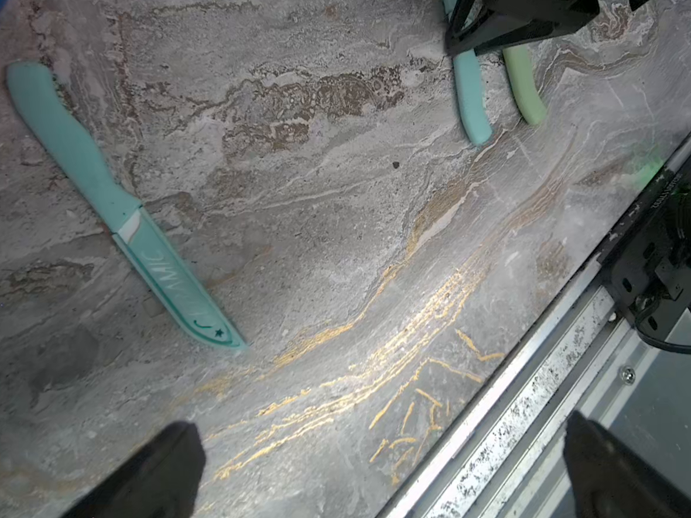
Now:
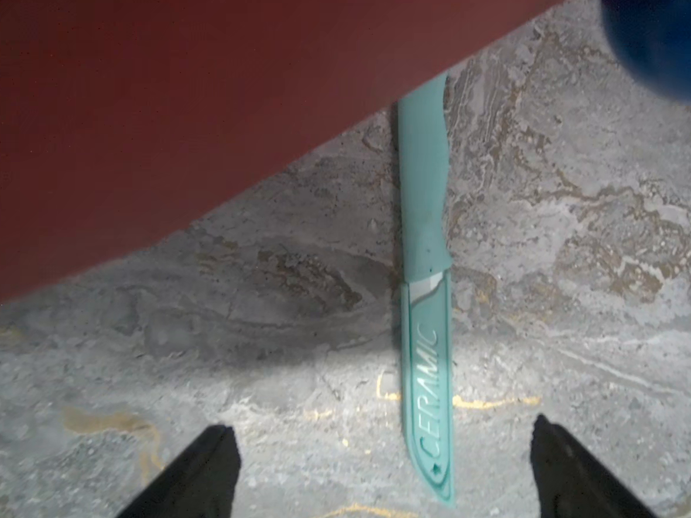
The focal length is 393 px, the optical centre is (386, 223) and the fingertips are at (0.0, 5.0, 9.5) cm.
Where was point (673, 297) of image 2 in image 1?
[321, 128]
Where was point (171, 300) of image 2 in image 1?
out of view
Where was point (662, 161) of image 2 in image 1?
[258, 51]
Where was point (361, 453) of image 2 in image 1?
[163, 361]
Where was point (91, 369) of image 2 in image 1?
out of view
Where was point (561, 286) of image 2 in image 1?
[238, 168]
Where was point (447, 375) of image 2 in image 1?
[185, 271]
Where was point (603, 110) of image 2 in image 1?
[194, 42]
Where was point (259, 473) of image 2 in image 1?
[93, 425]
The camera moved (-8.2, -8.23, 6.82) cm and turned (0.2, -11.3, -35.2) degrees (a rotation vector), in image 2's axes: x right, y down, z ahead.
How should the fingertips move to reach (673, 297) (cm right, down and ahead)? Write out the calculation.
Same point in image 1: (321, 128)
Lens distortion: small
Without the rotation = (321, 128) rotated by (-0.2, 11.3, 35.2) degrees = (460, 132)
Parallax in x = 460 - 673 = -213 px
Pixels from centre = 460 - 386 = 74 px
Depth = (focal length * move right - pixels from centre * move ahead) / parallax = (393 * (-8.2) - 74 * 6.82) / (-213) = (-3222.6 - 504.68) / (-213) = -3727.28 / (-213) = 17.5 cm
Right of the camera ~ 12.8 cm
Down from the camera ~ 3.1 cm
Offset = (right, down, depth) - fingertips = (12.8, 3.1, 17.5) - (0.0, 5.0, 9.5) = (12.8, -1.9, 8.0) cm
Between the fingers? no
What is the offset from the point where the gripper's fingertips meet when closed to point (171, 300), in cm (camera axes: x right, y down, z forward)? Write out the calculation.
Same point in image 1: out of view, so can't triangulate
Depth by eye ~ 14.1 cm
Right of the camera ~ -7.7 cm
Down from the camera ~ 2.6 cm
Offset = (right, down, depth) - fingertips = (-7.7, 2.6, 14.1) - (0.0, 5.0, 9.5) = (-7.7, -2.4, 4.6) cm
Between the fingers? no
